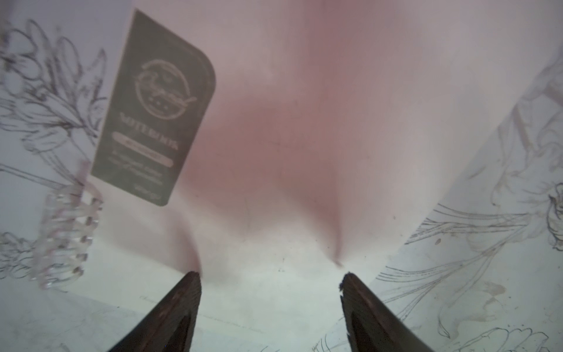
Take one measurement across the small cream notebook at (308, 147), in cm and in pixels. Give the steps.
True span ≈ 15.6 cm
Endpoints: (112, 96), (450, 184)
Apparent span = √((450 - 112)² + (184 - 96)²) = 349 px
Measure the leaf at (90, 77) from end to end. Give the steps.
True span ≈ 2.5 cm
Endpoints: (79, 115), (99, 51)
Apparent span = √((99 - 79)² + (115 - 51)²) = 67 px
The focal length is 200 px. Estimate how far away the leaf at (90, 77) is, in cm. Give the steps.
Depth = focal length × true span / apparent span = 200 × 2.5 / 67 = 7.5 cm
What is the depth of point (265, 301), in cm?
11.3
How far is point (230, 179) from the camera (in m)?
0.085
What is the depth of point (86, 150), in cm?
8.2
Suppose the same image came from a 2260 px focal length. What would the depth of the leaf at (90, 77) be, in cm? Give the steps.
Depth = focal length × true span / apparent span = 2260 × 2.5 / 67 = 84.3 cm
